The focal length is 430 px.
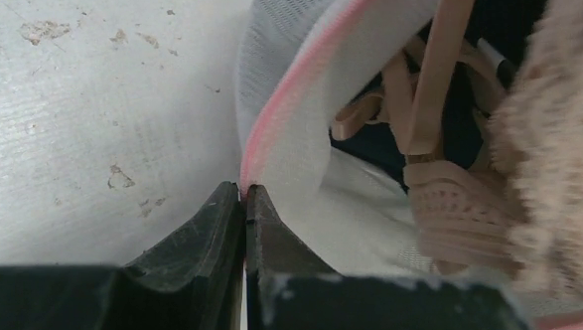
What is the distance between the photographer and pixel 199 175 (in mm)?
234

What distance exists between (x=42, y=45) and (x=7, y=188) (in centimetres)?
6.9

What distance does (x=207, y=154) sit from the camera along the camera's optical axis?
0.237 metres

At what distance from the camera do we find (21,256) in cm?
18.4

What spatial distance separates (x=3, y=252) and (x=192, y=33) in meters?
0.144

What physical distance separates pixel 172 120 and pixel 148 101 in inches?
0.63

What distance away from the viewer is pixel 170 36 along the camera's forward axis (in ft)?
0.750

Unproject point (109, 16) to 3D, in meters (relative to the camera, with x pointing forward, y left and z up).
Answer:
(0.211, 0.094, 0.077)

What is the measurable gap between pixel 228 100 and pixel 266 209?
14.2 centimetres

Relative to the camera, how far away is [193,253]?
8.4 centimetres

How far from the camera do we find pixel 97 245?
0.203m

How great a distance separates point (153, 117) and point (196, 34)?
0.181 ft

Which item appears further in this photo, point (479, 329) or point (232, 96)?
point (232, 96)

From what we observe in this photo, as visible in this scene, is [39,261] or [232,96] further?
[232,96]

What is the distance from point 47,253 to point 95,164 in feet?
0.152

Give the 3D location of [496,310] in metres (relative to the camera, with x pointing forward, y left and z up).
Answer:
(0.033, -0.015, -0.011)

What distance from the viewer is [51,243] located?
19.1 cm

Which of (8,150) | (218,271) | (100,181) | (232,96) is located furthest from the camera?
(232,96)

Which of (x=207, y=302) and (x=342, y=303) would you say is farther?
(x=207, y=302)

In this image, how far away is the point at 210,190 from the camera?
237mm

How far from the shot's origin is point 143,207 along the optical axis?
0.216m

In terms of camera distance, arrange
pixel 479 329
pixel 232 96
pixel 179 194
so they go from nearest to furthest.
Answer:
pixel 479 329 < pixel 179 194 < pixel 232 96

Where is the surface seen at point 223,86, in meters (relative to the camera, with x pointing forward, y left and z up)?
(0.245, 0.039, 0.045)
